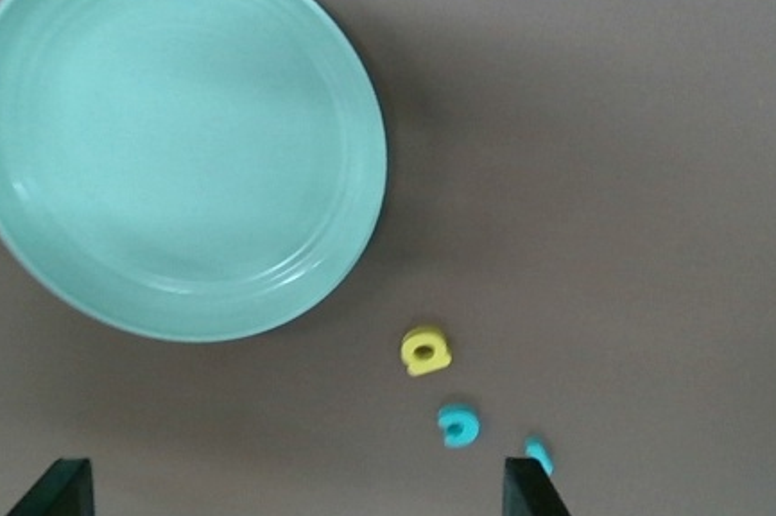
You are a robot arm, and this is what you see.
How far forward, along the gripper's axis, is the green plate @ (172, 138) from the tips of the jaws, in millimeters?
185

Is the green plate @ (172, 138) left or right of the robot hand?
left

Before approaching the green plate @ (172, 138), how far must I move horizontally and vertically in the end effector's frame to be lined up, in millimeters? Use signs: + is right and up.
(-74, 81)

